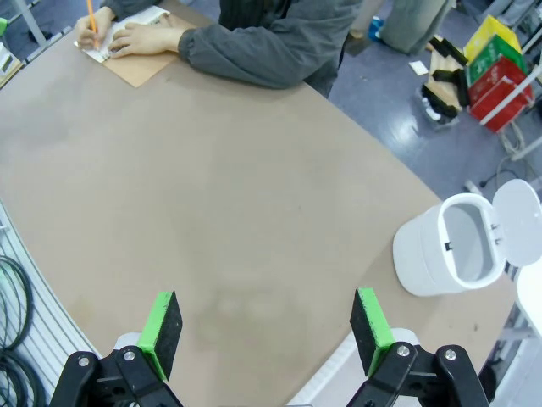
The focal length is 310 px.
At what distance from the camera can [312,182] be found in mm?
505

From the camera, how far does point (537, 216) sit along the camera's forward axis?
276 mm

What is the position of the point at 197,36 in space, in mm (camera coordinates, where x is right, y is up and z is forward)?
(-134, 315, 485)

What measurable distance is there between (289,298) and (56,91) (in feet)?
2.065

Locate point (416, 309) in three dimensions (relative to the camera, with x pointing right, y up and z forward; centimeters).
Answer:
(24.1, -16.5, 45.6)

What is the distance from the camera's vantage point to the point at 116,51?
55.1 cm

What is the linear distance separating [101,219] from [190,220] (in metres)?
0.154

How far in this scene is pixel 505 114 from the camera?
1.598m

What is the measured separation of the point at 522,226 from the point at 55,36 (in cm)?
258.6

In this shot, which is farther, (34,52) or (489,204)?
(34,52)

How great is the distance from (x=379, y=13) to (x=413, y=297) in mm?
2344

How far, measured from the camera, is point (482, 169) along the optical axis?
1648 millimetres

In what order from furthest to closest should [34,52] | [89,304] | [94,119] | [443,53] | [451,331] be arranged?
[443,53] > [34,52] > [94,119] > [451,331] > [89,304]

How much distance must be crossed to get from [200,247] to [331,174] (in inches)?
9.72

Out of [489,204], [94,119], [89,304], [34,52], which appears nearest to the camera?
[489,204]

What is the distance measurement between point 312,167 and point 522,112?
2652mm

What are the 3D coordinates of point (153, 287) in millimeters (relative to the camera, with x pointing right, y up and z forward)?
(-176, -115, 427)

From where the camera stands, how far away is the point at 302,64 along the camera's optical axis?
0.493 metres

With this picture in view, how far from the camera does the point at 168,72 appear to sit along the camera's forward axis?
0.547 m

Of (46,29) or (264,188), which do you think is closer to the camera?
(264,188)

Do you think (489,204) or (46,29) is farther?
(46,29)

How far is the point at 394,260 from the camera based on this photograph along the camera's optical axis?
47.6cm

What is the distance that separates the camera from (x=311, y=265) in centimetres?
46.3
